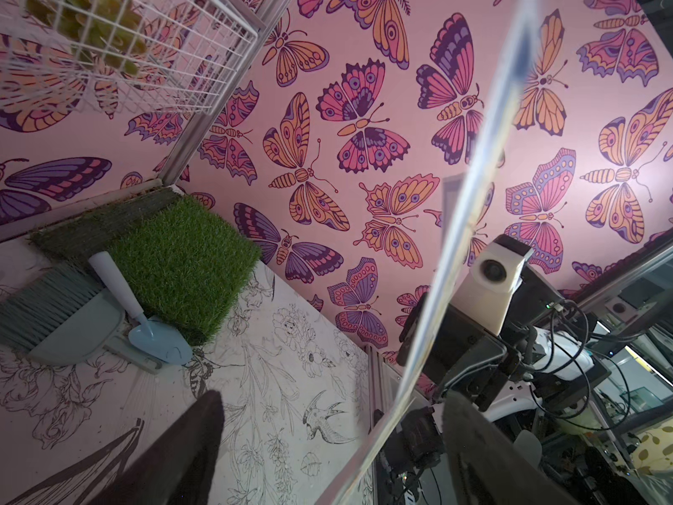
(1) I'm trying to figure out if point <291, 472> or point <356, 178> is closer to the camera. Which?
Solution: point <291, 472>
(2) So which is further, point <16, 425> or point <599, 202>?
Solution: point <599, 202>
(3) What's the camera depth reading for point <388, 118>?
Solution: 657 millimeters
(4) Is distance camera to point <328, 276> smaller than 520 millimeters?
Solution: no
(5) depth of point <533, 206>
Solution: 710 millimeters
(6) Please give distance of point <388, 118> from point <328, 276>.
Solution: 421 millimeters
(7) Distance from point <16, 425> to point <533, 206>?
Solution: 956 millimeters
